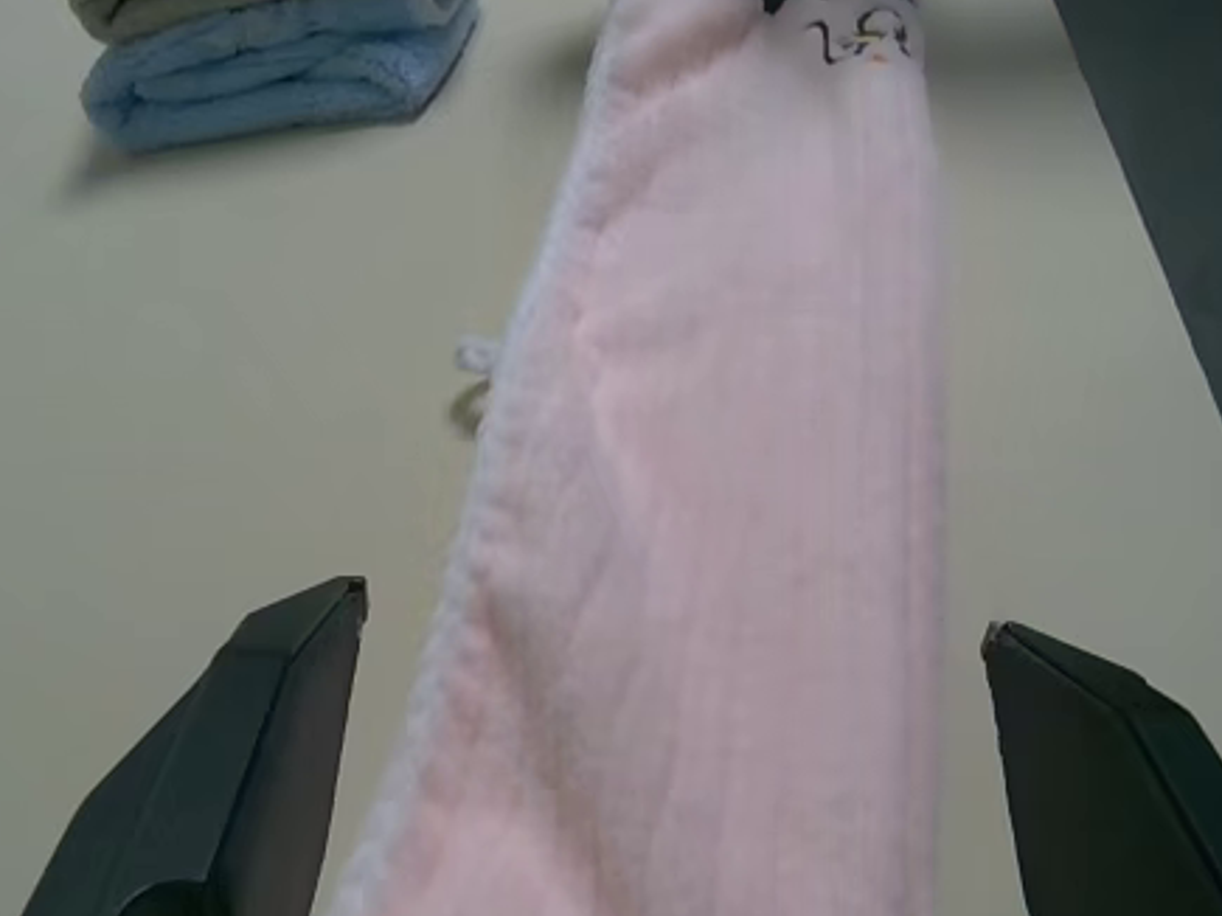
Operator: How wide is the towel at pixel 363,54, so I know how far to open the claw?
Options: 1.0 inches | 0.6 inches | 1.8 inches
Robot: 1.8 inches
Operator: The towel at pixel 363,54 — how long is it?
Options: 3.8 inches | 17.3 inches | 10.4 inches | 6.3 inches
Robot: 6.3 inches
